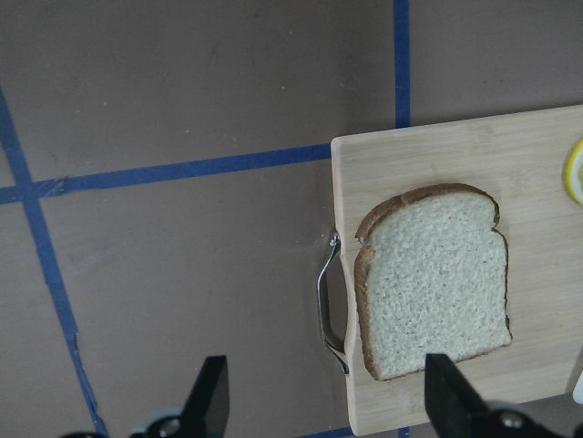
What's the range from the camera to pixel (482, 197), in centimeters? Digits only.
26.6
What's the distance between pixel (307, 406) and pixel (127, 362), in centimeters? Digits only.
14.2
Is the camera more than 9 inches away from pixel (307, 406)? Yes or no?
Yes
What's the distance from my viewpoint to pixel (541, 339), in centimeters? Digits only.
33.1
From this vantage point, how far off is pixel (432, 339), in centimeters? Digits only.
30.7
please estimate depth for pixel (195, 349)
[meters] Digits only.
0.305
